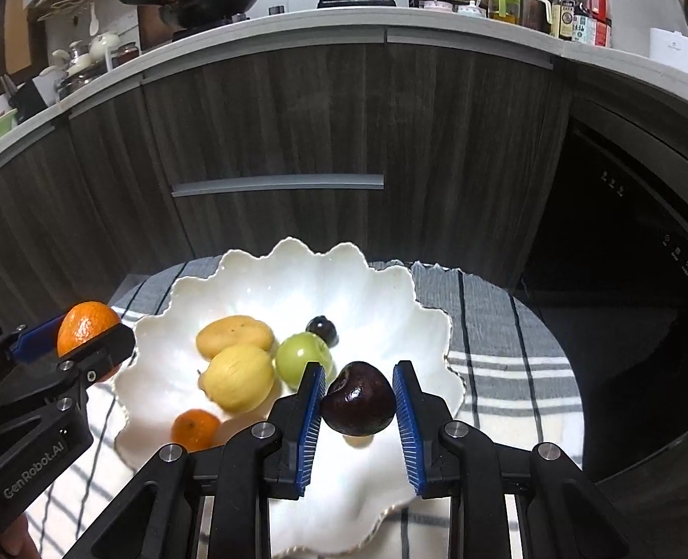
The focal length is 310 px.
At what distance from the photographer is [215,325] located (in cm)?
27.5

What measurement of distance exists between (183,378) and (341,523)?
0.641 ft

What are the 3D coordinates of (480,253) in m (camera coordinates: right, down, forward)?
(0.373, -0.072, 0.802)

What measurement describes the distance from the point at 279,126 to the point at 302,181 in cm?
14.7

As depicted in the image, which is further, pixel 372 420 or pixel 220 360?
pixel 220 360

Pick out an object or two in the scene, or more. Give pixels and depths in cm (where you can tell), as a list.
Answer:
- yellow lemon [238, 378]: 22.2 cm
- small orange [194, 429]: 19.9 cm
- oblong yellow fruit [235, 336]: 26.9 cm
- green fruit [304, 359]
- striped cloth [506, 376]: 26.4 cm
- dark plum [360, 406]: 10.0 cm

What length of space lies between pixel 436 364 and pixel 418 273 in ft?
0.561

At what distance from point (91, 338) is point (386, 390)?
5.68 inches

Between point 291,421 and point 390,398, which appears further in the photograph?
point 390,398

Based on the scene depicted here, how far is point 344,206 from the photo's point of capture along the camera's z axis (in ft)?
2.481

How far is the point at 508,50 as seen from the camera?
437mm

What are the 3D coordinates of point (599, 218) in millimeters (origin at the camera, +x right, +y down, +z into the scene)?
(455, -114, 415)

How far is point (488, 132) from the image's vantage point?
57.6 centimetres

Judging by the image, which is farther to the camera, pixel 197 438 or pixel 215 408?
pixel 215 408

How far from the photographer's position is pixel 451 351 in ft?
0.956

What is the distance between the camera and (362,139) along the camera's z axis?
636mm

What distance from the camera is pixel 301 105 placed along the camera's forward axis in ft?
1.948

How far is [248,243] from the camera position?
0.868m
